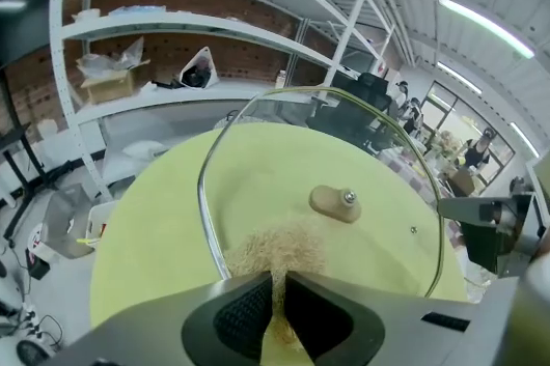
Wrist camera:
width of the knob at 336,203 = 0.037 m.
sensor-to-knob at 336,203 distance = 0.183 m.
